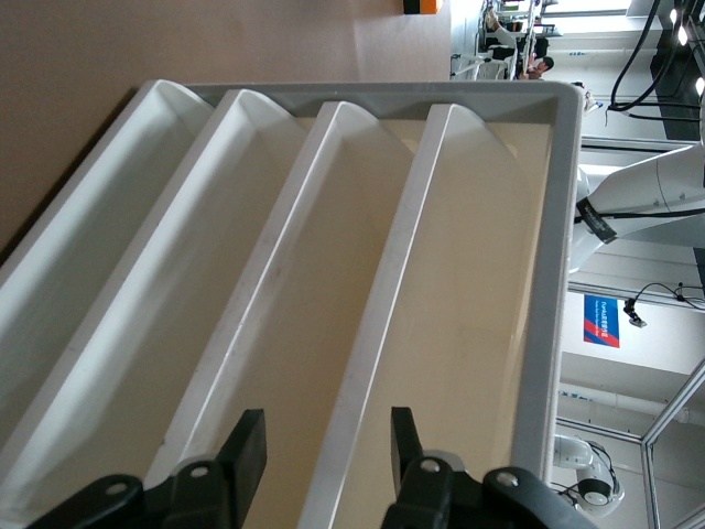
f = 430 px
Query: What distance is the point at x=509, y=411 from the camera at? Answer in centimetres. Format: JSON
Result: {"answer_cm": 15.5}
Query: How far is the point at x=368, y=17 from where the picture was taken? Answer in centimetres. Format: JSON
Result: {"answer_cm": 67.1}
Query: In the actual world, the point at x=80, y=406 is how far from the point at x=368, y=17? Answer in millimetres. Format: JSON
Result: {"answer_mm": 678}
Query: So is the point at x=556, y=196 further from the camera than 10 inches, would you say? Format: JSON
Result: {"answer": false}
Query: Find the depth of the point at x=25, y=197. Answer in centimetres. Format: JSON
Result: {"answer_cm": 24.4}
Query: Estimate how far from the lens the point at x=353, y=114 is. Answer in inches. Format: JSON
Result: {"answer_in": 10.0}
